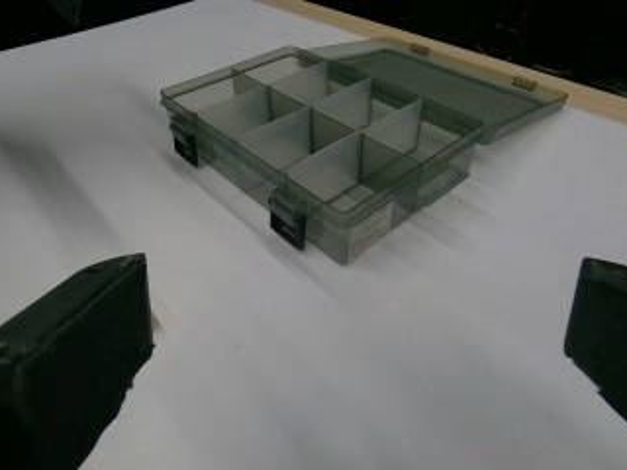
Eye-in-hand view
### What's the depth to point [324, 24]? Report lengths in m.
0.532 meters

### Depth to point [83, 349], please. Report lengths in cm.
6.6 centimeters

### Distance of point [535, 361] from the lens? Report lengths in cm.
19.5 centimeters

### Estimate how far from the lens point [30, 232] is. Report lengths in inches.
10.9 inches

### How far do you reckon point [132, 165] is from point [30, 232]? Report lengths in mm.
85 millimeters

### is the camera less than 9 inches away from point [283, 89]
no

